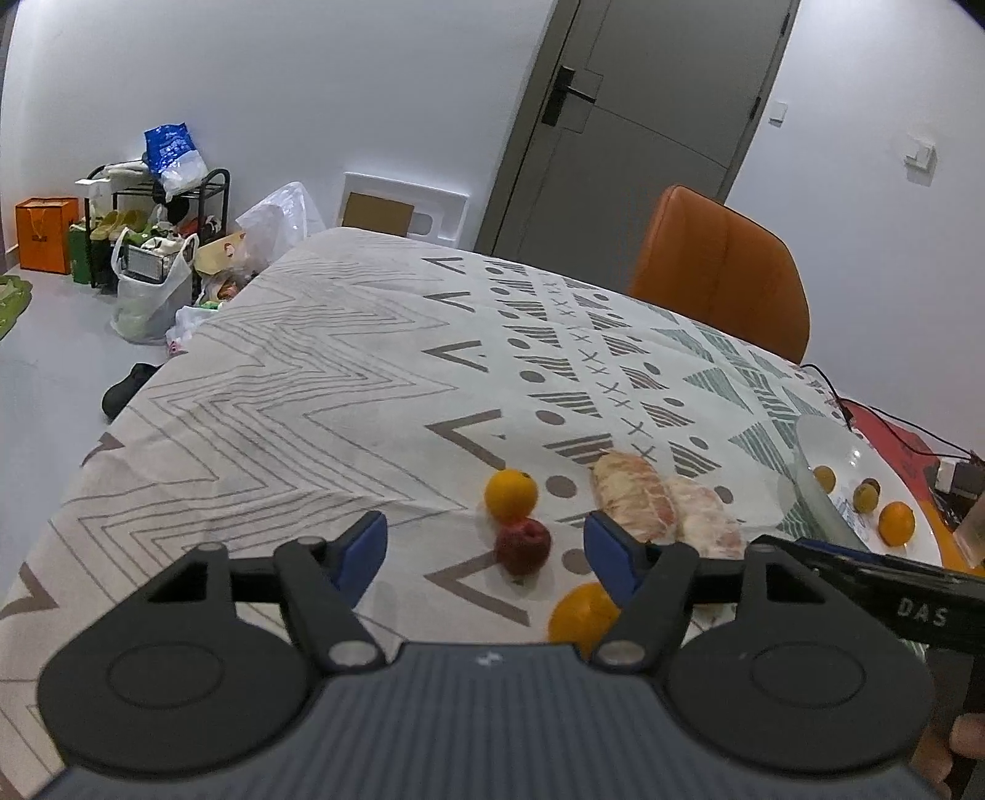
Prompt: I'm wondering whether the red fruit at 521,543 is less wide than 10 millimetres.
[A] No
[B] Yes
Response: [A]

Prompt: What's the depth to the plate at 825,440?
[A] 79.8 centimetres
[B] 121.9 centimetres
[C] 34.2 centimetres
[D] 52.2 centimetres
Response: [C]

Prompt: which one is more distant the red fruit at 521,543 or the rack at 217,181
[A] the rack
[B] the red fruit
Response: [A]

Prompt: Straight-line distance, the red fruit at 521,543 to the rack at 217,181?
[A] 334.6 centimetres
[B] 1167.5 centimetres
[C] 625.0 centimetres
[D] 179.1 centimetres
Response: [D]

